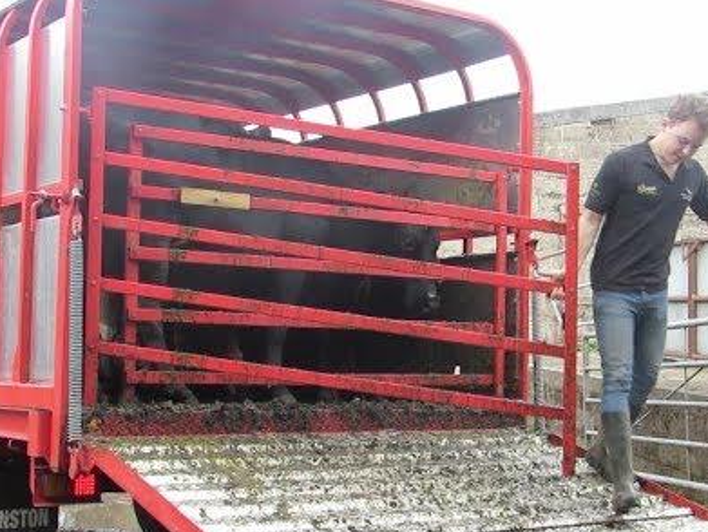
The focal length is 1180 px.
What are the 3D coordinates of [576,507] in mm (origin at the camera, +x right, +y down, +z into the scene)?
(996, 1082, 5206)

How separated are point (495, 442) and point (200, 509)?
202cm

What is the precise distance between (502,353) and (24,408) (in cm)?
255

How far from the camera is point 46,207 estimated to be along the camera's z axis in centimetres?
567

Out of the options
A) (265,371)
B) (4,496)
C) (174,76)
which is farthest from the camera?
(174,76)

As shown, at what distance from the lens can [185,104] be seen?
17.4ft

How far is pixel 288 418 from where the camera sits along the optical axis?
5866 millimetres

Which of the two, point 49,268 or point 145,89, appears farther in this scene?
point 145,89

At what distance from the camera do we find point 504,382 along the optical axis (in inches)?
259

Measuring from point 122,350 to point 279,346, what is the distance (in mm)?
1324

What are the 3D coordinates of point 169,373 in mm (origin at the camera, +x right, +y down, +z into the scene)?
(-838, 491, 5429)

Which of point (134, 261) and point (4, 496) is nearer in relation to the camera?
point (134, 261)

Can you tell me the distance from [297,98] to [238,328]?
7.58 ft

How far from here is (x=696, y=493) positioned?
868cm

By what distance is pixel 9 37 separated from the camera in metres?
6.25

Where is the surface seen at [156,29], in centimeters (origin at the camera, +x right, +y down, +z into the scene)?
(-119, -142, 729)

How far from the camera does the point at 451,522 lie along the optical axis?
4818mm

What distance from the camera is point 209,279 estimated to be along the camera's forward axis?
676 cm

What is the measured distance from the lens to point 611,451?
5325 millimetres

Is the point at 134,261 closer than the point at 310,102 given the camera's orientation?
Yes

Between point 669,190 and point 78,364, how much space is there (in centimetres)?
281

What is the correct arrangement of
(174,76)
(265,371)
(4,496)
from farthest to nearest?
1. (174,76)
2. (4,496)
3. (265,371)

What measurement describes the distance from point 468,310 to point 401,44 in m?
1.68
